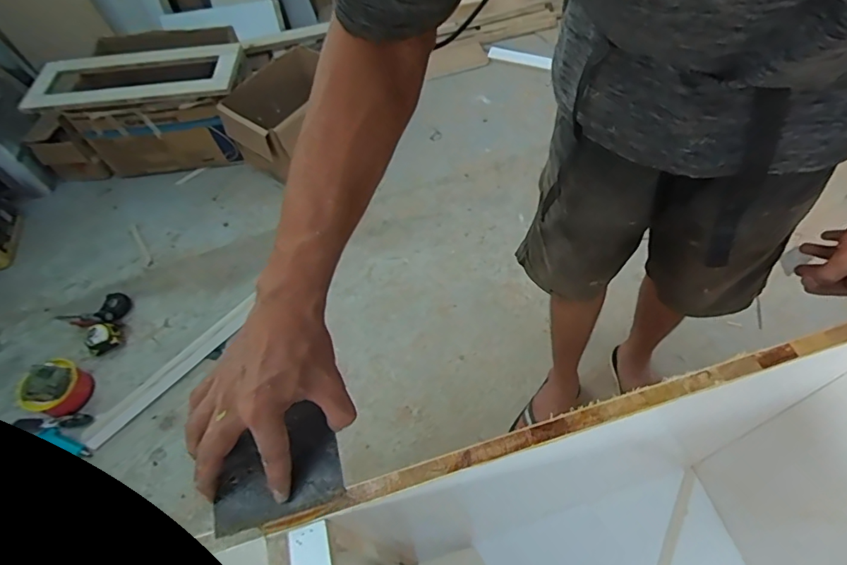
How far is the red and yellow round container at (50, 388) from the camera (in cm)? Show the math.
Opposite edges: (17, 388), (94, 388)
Real span ≈ 19.0 cm
Apparent span = 94 − 17 = 77 px
Focal length ≈ 480 px
Distance from the camera = focal length × real span / apparent span = 480 × 19.0 / 77 = 118.4 cm
